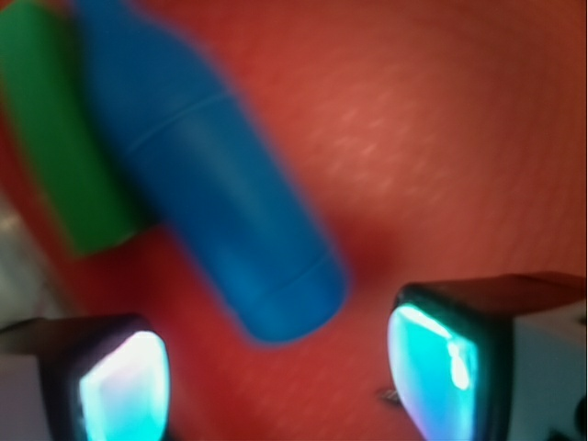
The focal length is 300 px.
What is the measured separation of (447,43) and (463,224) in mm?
58

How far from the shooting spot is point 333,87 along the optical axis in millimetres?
90

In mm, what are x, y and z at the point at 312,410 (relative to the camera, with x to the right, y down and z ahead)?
(12, 66, 105)

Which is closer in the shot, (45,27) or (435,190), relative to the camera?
(45,27)

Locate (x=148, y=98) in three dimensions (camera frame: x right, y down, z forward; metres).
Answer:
(-0.028, -0.027, 0.063)

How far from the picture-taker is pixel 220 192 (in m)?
0.065

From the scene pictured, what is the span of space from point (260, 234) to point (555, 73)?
0.116 m

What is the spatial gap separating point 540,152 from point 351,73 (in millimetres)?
71

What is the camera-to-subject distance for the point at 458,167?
9.5 cm

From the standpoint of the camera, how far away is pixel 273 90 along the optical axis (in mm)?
89

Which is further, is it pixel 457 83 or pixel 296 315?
pixel 457 83

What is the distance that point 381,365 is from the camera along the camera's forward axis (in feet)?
0.339

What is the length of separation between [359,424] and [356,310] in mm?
44

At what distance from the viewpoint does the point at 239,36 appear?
8.6cm

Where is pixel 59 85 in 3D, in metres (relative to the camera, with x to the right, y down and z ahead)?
(-0.052, -0.033, 0.067)

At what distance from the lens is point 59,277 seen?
9.3 centimetres

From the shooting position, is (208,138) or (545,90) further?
(545,90)

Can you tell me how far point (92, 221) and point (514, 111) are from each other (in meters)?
0.130

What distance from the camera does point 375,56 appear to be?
0.089 metres

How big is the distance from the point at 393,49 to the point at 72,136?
92 millimetres

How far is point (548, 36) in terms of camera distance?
9.0 centimetres
